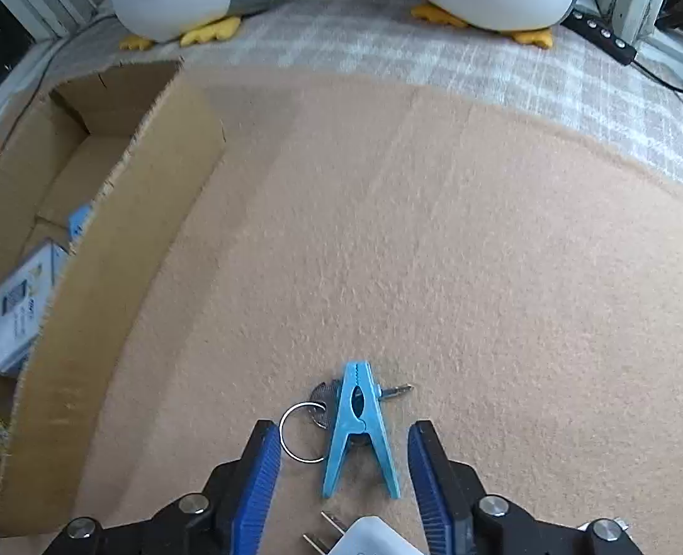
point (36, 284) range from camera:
17.9cm.
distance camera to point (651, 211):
16.2cm.
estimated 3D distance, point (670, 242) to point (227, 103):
28.2cm.
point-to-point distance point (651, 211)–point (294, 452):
22.1cm.
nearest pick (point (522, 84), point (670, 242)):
Point (670, 242).
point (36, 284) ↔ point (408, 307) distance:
20.9cm.
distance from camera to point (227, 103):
24.0cm.
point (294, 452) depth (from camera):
15.0cm.
